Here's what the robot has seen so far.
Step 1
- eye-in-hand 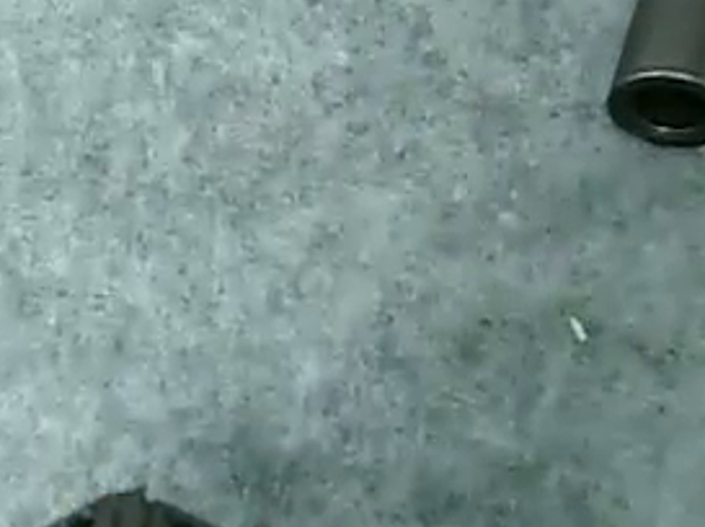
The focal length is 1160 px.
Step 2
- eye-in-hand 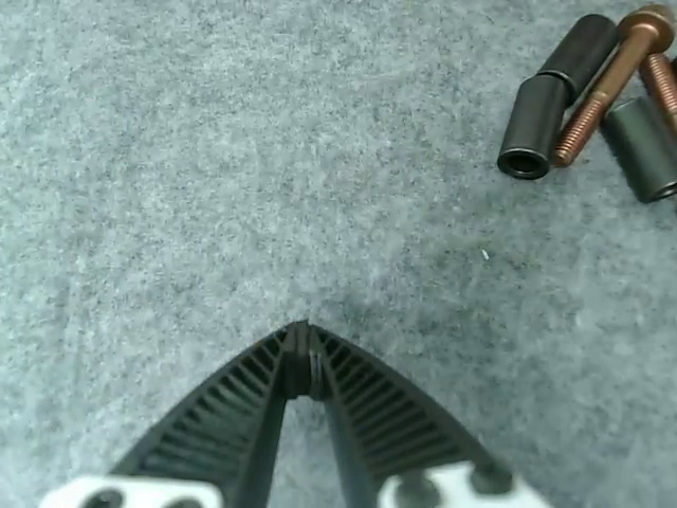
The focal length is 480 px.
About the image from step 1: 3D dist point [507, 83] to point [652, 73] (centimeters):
2.4
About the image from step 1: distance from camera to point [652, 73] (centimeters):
17.4
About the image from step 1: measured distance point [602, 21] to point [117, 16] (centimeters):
7.8
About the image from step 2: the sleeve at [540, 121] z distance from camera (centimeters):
16.8
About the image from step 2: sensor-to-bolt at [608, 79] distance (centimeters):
18.0
